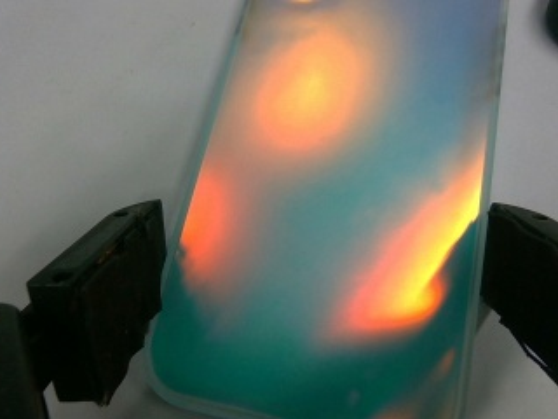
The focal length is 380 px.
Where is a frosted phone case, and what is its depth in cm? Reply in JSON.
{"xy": [314, 327], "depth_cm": 8.6}
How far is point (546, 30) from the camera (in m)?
0.114
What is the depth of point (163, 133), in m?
0.108
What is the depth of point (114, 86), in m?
0.111
